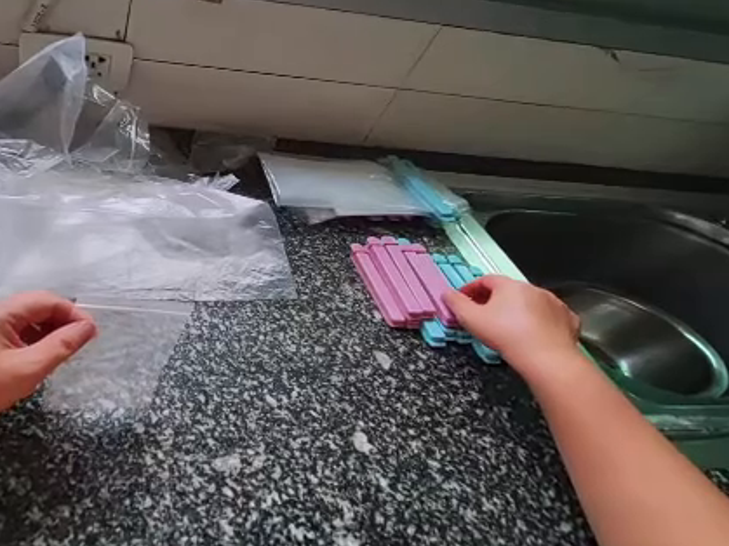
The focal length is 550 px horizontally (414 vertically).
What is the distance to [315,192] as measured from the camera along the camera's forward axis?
23.40 inches

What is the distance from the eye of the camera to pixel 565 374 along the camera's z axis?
43.0cm

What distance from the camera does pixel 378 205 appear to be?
0.616 metres

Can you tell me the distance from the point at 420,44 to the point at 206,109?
0.854ft

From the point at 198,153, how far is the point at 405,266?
288 millimetres

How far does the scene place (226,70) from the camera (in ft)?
2.008

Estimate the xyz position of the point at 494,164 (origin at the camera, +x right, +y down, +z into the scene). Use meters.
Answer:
(0.181, -0.218, 0.922)

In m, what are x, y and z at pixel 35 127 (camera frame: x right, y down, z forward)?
(-0.338, -0.206, 0.499)

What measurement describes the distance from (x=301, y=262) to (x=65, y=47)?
1.086ft

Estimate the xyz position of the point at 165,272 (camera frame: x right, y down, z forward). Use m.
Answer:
(-0.164, 0.001, 0.445)

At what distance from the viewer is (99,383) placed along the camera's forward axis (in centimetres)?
34.9

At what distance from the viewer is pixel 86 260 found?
1.385ft

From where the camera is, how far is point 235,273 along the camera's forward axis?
0.472 m

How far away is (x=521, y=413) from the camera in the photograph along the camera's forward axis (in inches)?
19.69

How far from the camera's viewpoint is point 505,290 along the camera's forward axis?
0.488 m
